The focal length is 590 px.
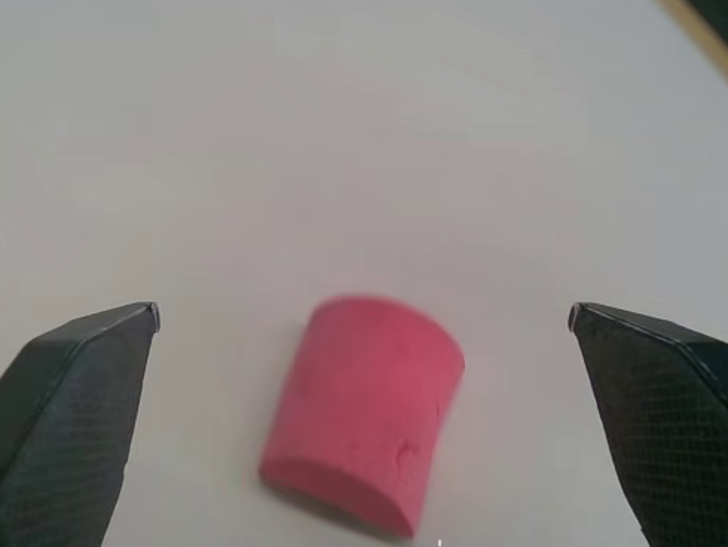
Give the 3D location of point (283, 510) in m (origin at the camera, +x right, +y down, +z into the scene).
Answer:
(-0.023, 0.068, 0.166)

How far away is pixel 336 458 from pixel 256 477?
0.103ft

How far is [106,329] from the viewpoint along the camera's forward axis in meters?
0.079

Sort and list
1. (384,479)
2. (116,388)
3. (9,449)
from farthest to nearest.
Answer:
(384,479) → (116,388) → (9,449)

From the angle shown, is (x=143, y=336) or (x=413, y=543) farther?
(x=413, y=543)

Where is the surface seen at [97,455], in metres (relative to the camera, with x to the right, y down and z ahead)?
(-0.034, 0.023, 0.074)

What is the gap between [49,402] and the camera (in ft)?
0.205

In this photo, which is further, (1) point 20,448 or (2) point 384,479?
(2) point 384,479

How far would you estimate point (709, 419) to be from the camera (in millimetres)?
69

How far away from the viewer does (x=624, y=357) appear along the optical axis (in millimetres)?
88

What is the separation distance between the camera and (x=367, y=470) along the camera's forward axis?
0.152m

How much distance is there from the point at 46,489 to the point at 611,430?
0.079 meters

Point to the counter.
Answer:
(314, 94)

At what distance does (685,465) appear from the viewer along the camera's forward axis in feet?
0.239

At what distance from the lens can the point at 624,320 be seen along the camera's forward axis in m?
0.090

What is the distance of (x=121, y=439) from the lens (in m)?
0.083

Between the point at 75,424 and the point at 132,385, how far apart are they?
0.85 inches

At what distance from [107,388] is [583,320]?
7.8 cm
